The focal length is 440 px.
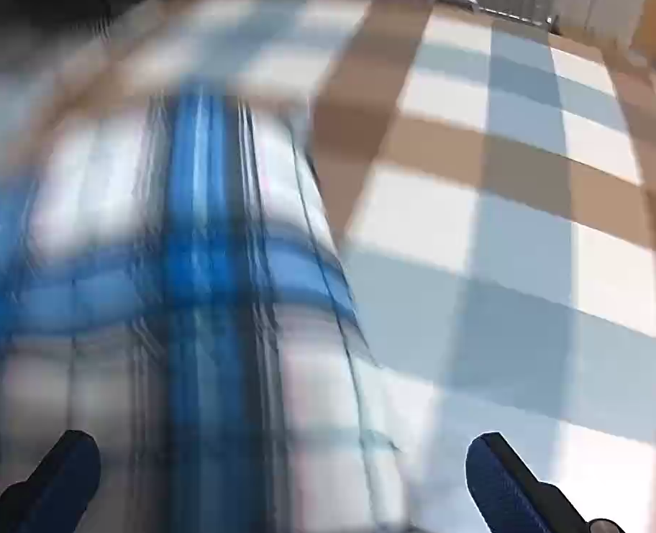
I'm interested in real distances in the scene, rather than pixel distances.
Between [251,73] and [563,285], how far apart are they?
0.879ft

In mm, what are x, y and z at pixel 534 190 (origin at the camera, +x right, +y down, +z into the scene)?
(122, -46, 240)

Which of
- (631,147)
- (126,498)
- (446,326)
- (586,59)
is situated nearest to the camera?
(126,498)

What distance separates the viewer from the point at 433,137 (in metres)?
0.268

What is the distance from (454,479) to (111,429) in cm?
13.2

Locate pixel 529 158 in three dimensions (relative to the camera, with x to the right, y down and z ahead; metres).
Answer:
(0.128, -0.070, 0.257)

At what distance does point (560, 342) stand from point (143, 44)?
0.433 m

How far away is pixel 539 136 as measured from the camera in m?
0.271

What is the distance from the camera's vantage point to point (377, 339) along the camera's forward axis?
188 millimetres

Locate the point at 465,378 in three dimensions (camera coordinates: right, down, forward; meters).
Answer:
(0.058, 0.046, 0.176)

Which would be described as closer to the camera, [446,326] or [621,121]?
[446,326]

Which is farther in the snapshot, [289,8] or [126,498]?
[289,8]

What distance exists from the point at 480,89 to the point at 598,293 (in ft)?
0.588

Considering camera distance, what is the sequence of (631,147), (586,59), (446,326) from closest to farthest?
(446,326) → (631,147) → (586,59)

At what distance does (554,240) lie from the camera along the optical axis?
0.718 feet

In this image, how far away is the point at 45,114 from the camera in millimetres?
329

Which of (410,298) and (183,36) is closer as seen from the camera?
(410,298)

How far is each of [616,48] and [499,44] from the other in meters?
0.947

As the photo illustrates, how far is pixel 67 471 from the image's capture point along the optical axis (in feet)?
0.256

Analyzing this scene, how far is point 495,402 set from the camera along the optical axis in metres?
0.169

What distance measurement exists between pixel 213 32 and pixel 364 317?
332 millimetres

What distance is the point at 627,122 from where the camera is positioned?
0.287 metres

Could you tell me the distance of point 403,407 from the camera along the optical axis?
6.70 inches
